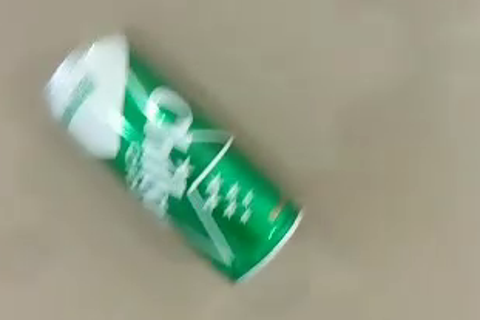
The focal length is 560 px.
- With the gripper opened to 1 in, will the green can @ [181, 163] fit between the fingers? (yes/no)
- no
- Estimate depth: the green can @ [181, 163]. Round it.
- 0.24 m
